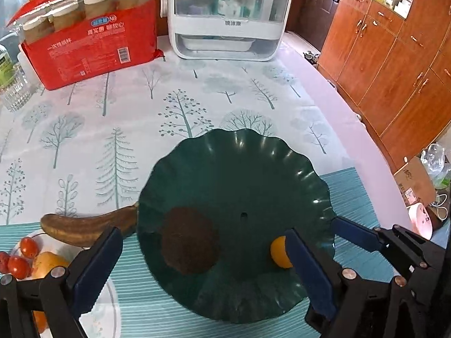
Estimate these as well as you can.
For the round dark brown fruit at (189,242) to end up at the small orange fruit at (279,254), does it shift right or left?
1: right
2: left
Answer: 1
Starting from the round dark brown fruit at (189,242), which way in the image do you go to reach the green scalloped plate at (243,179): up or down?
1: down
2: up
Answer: 2
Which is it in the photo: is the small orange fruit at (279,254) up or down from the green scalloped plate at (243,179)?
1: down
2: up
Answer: 1
